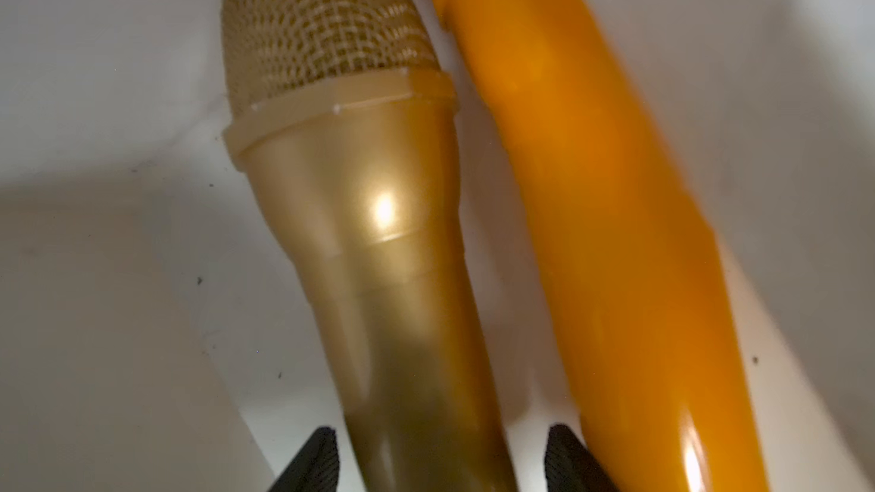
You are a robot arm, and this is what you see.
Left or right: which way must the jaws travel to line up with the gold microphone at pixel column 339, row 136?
From what I can see, left.
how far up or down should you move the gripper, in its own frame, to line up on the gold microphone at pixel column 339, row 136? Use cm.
You'd move 6.9 centimeters up.
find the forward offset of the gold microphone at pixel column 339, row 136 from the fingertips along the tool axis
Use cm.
The gold microphone at pixel column 339, row 136: 0.6 centimeters.
